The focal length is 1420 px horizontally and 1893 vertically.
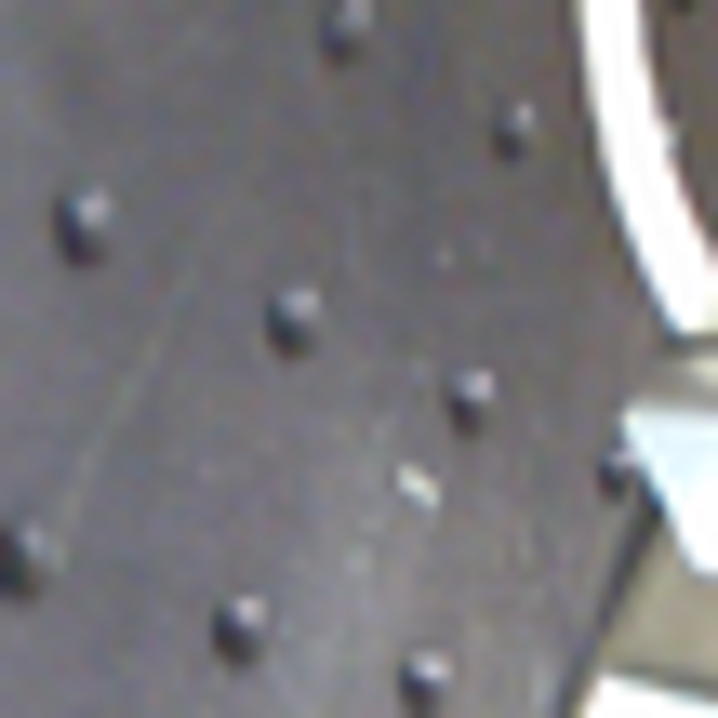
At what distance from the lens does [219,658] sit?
0.14 m

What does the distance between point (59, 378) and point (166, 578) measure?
1.8 centimetres

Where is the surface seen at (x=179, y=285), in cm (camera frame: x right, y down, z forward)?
(-1.7, -0.5, 13.3)

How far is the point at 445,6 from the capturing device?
0.494ft

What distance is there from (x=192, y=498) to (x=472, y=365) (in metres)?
0.04

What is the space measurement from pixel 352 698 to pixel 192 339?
3.3 cm

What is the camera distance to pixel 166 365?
0.13 m

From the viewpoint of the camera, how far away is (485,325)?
0.504ft

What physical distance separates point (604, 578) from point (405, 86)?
5.0 cm

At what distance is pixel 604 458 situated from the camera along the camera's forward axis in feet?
0.54

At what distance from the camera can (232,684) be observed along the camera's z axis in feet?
0.44

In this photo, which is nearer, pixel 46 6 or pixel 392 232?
pixel 46 6

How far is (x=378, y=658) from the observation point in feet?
0.48

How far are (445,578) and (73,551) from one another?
4.3 cm

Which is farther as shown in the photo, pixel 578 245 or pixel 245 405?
pixel 578 245

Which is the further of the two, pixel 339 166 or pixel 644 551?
pixel 644 551

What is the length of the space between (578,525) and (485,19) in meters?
0.04

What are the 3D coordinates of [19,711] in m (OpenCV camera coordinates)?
(-0.030, 0.024, 0.123)

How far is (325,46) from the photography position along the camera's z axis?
0.465ft

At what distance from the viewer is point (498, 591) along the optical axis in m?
0.15

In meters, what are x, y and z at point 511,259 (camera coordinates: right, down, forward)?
(0.017, -0.008, 0.156)
